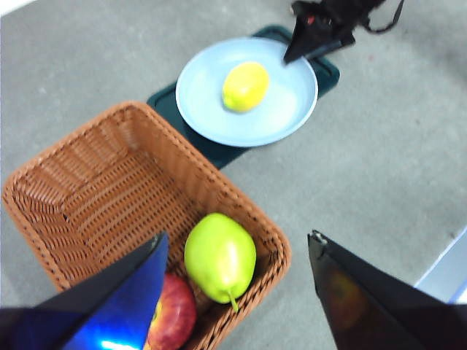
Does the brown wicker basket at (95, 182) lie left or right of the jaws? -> Left
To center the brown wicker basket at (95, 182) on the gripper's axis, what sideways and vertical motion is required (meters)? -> Left: 0.186 m / down: 0.088 m
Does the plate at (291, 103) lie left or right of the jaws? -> Right
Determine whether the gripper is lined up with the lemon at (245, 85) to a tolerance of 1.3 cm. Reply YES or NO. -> NO
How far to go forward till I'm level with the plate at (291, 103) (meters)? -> 0.374 m
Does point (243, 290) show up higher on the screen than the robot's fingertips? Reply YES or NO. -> NO
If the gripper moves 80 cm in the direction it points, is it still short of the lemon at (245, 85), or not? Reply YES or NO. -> NO
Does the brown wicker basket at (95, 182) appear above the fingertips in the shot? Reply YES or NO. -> YES
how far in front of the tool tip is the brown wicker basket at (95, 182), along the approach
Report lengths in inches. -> 11.2 in
